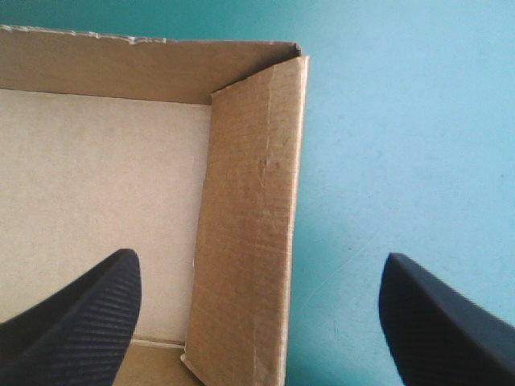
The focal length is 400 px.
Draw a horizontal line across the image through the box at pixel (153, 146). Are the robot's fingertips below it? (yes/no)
Yes.

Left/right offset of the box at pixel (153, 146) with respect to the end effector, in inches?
The lateral shift required before the jaws line up with the box is 3.0 inches left.

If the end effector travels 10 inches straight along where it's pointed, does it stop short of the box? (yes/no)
No

